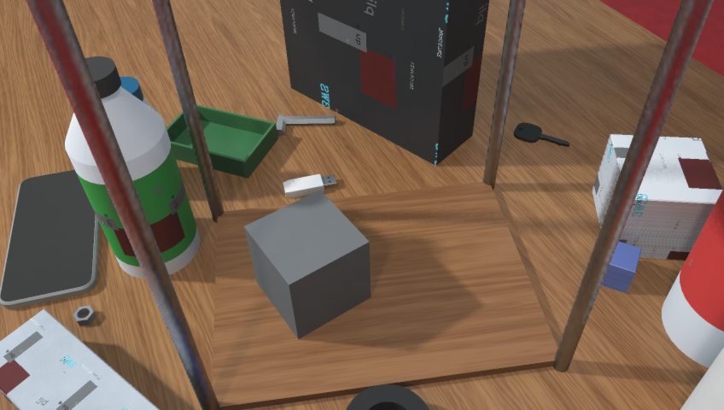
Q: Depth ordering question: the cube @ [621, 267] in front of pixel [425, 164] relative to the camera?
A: yes
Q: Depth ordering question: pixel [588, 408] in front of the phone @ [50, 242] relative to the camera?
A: yes
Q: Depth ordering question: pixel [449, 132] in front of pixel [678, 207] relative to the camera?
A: no
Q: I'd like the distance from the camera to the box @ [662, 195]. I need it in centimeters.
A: 45.5 centimeters
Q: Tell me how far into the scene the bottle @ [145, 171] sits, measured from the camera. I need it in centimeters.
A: 42.6 centimeters
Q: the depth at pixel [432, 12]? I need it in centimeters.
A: 48.0 centimeters
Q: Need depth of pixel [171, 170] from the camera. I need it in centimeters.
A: 45.0 centimeters
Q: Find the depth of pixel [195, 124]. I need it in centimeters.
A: 46.1 centimeters
